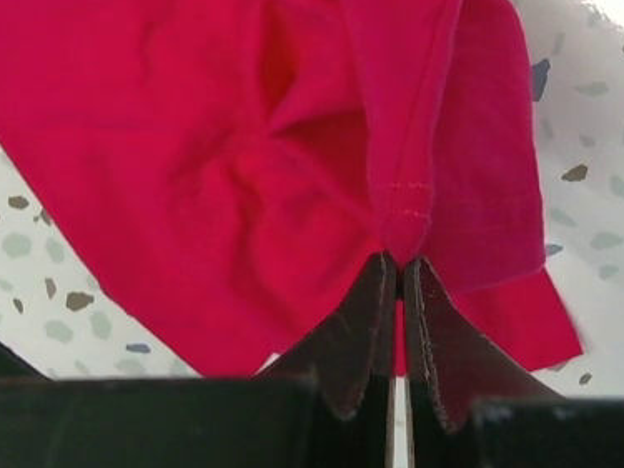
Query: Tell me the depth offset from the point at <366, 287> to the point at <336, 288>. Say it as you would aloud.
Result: Two hundred thirty-one millimetres.
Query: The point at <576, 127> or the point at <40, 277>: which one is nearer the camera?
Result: The point at <576, 127>.
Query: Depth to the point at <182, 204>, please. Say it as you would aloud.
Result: Three hundred fifty-five millimetres.
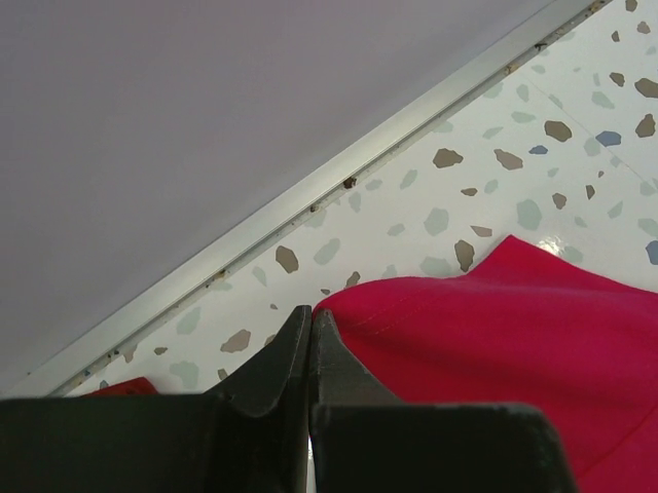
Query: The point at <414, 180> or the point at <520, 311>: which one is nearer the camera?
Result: The point at <520, 311>.
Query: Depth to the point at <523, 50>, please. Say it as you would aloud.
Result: Two hundred ninety-three millimetres.
